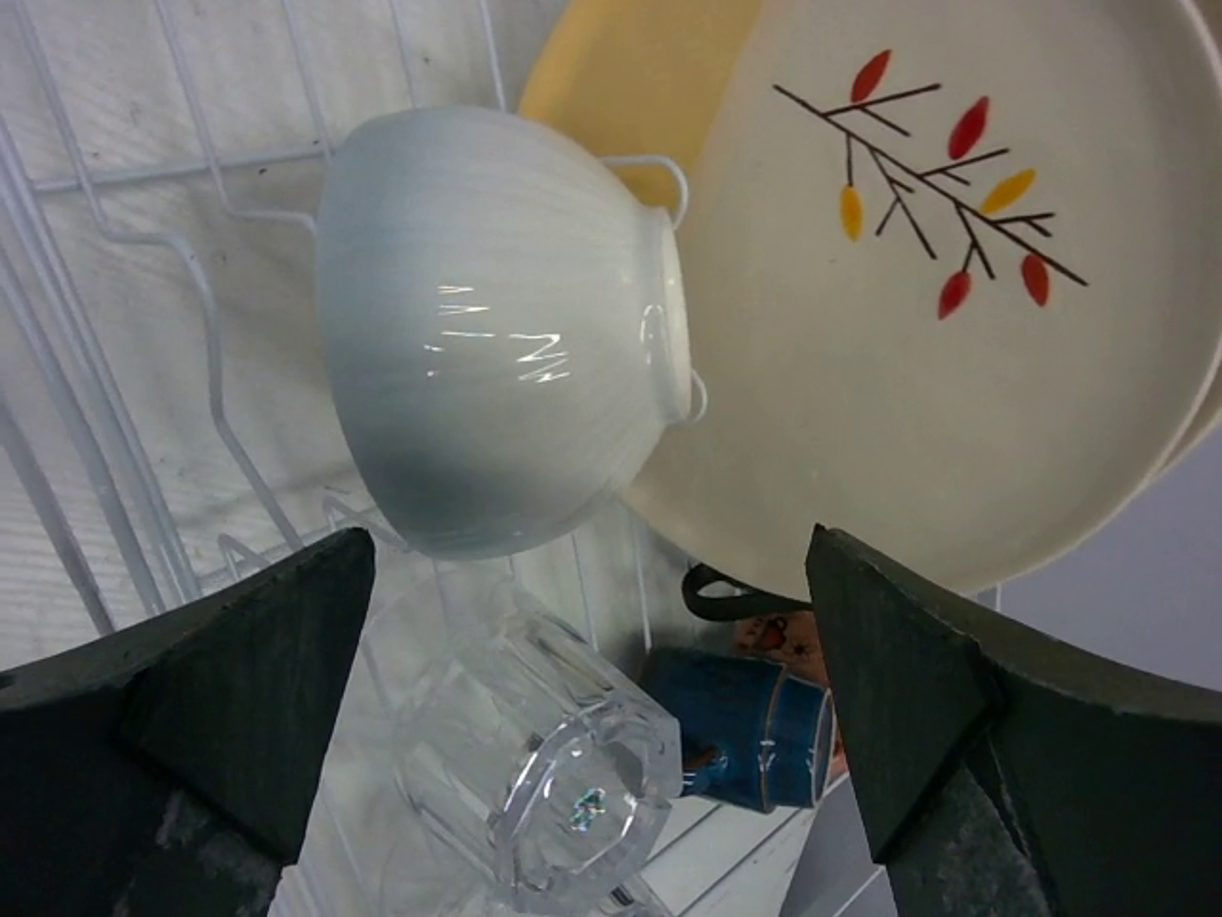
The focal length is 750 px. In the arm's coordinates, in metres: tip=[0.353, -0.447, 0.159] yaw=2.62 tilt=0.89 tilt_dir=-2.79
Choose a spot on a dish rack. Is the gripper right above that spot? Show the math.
Dish rack: at (172, 438)
Going straight down, the gripper lands at: (487, 542)
Gap right in the image: about -0.048 m
Gap up in the image: about 0.017 m
Image right, in the arm's axes = (cos(yaw), sin(yaw)) = (cos(2.62), sin(2.62)) = (-0.867, 0.498)
Image up, in the arm's axes = (-sin(yaw), cos(yaw)) = (-0.498, -0.867)
Move = gap right * image right + gap up * image up = -0.048 * (-0.867, 0.498) + 0.017 * (-0.498, -0.867) = (0.033, -0.039) m
New position = tip + move = (0.353, -0.447) + (0.033, -0.039) = (0.386, -0.486) m
Length of the move = sqrt(0.033^2 + (-0.039)^2) = 0.051 m
Lined up (within 0.02 m)? 0.051 >= 0.02, so no
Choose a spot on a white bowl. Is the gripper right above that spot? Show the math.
White bowl: at (503, 316)
Going straight down, the gripper lands at: (487, 542)
Gap right in the image: about -0.006 m, ignoring height (the point only appears right of the landing spot because of the viewpoint)
Gap up in the image: about 0.053 m
Image right, in the arm's axes = (cos(yaw), sin(yaw)) = (cos(2.62), sin(2.62)) = (-0.867, 0.498)
Image up, in the arm's axes = (-sin(yaw), cos(yaw)) = (-0.498, -0.867)
Move = gap right * image right + gap up * image up = -0.006 * (-0.867, 0.498) + 0.053 * (-0.498, -0.867) = (-0.021, -0.049) m
New position = tip + move = (0.353, -0.447) + (-0.021, -0.049) = (0.332, -0.496) m
Length of the move = sqrt((-0.021)^2 + (-0.049)^2) = 0.053 m
Lined up (within 0.02 m)? 0.053 >= 0.02, so no
